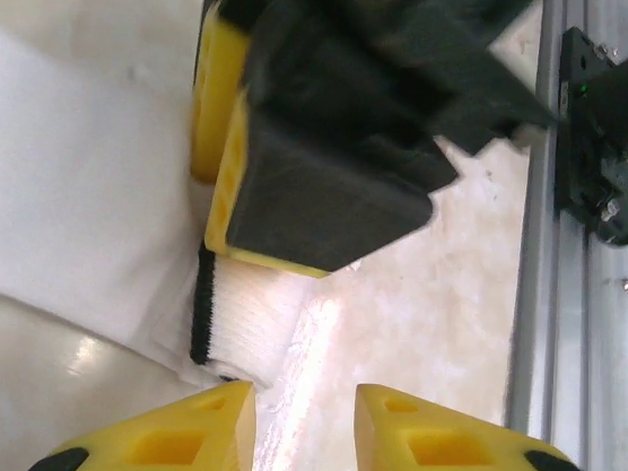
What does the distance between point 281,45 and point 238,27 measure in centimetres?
5.2

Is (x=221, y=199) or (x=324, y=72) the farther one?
(x=221, y=199)

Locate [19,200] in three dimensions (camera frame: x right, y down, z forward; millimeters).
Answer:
(-94, -11, 138)

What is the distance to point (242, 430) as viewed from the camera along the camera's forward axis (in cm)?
7.6

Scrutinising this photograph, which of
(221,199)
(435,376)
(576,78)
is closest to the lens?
(221,199)

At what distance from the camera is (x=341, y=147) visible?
10.1 cm

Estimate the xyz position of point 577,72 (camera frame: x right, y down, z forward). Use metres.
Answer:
(0.210, -0.130, 0.359)

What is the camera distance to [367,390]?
0.085m

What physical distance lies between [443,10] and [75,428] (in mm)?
140

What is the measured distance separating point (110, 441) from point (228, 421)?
1.8 centimetres

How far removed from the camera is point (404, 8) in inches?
2.72

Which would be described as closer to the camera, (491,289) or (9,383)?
(9,383)

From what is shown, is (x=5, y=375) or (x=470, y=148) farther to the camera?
(x=5, y=375)

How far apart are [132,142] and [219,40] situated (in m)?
0.057

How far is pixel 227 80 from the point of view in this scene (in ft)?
0.458

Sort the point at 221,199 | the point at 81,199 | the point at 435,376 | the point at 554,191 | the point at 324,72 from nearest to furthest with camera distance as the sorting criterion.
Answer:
the point at 324,72 → the point at 221,199 → the point at 81,199 → the point at 435,376 → the point at 554,191

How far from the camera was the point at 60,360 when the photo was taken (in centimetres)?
12.9

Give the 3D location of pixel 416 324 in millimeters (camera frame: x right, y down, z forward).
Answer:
(46, 41, 202)

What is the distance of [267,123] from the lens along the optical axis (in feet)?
0.291

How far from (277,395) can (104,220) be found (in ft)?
0.283

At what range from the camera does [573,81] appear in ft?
1.147

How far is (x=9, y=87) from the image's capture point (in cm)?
14.8

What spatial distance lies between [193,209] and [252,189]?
0.248 ft
